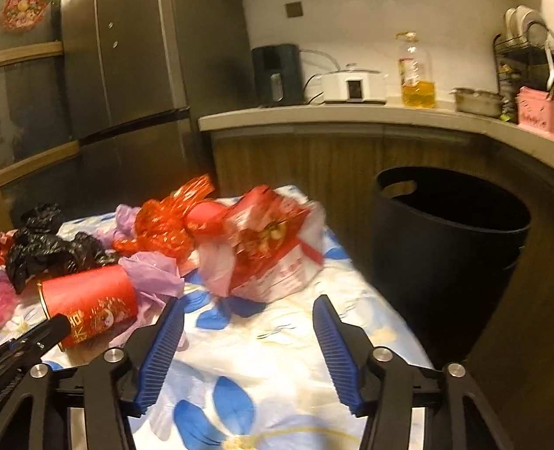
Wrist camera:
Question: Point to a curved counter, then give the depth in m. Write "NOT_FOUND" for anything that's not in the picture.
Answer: (423, 121), 0.669 m

